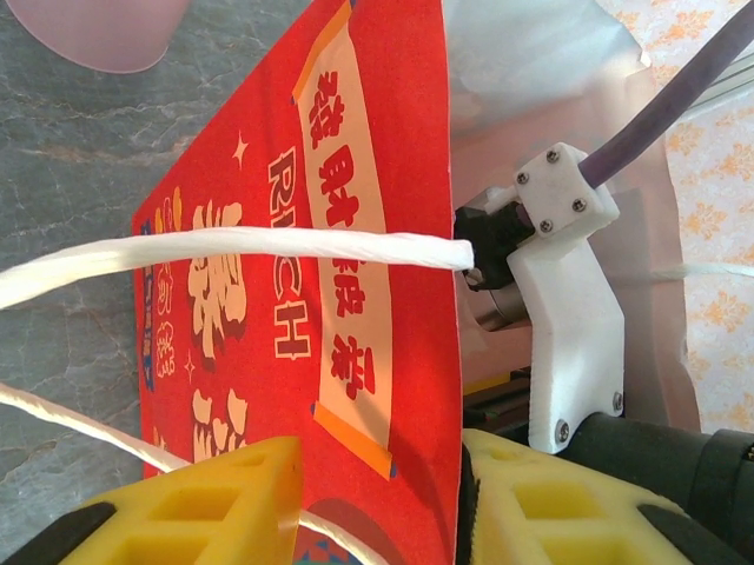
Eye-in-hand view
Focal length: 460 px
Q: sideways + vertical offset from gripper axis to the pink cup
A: Left by 6.9 inches; up by 3.4 inches.
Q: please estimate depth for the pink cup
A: 11.8 inches.
